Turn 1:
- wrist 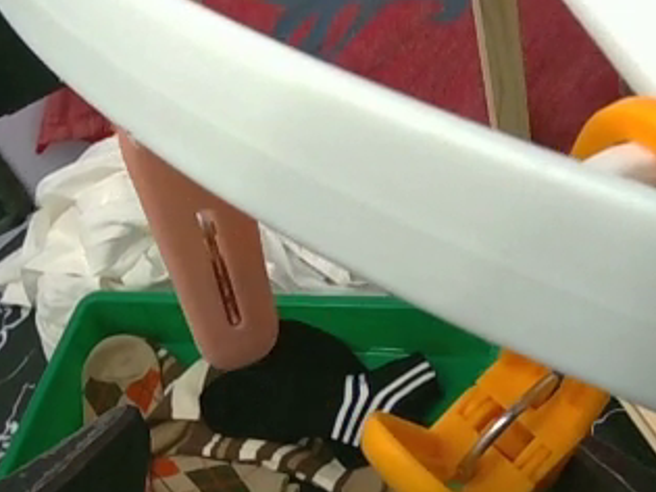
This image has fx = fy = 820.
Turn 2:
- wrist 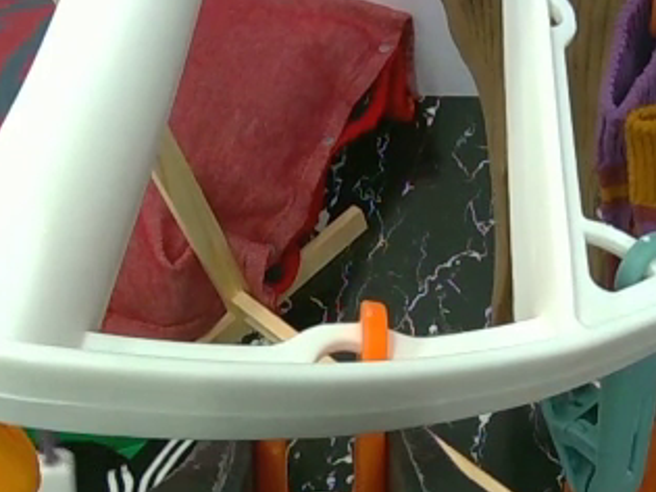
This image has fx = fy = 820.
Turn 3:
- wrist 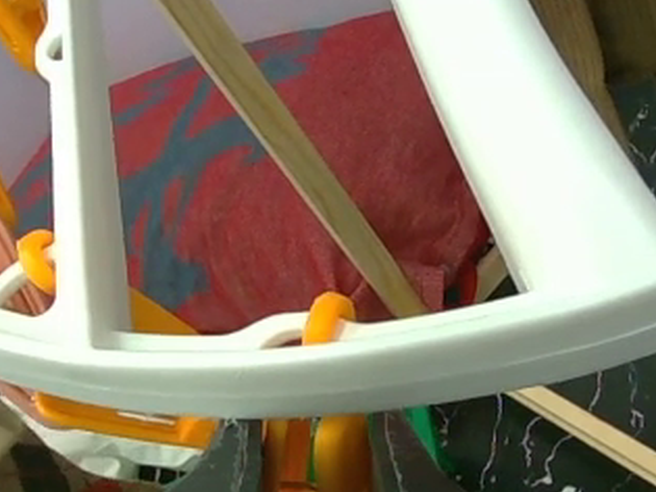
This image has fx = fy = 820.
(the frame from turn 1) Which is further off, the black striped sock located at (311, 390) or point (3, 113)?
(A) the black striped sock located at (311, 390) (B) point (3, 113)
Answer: (A)
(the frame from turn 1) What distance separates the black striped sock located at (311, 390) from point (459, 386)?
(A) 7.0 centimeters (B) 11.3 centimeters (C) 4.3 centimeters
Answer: (B)
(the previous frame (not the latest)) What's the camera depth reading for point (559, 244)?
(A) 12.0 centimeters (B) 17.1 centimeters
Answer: (A)
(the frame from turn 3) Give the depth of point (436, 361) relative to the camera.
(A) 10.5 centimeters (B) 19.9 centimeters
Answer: (A)
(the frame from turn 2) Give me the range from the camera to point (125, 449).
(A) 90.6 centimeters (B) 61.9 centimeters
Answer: (B)
